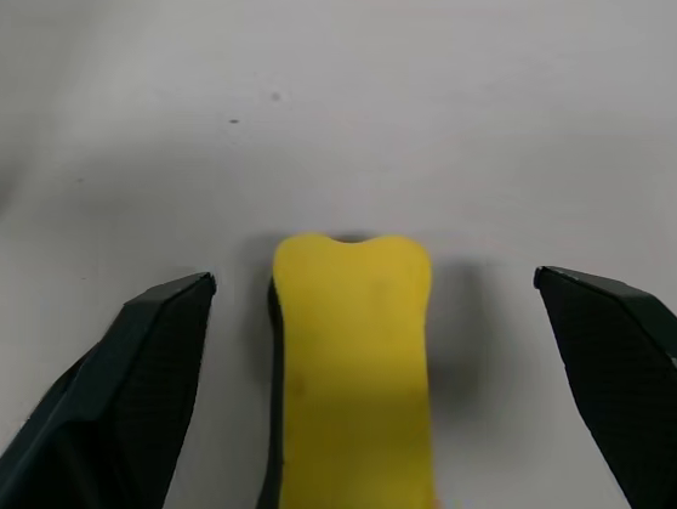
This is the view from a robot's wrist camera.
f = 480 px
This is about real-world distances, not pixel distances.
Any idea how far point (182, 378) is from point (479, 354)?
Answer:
about 7.0 cm
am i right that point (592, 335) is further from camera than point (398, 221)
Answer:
no
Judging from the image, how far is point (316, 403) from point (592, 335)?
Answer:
about 5.2 cm
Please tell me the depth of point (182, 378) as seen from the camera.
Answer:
about 8.1 cm
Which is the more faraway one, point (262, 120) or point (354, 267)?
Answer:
point (262, 120)
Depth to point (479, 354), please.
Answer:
about 11.6 cm
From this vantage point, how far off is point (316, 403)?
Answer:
about 9.4 cm
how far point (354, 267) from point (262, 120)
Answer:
about 6.0 cm
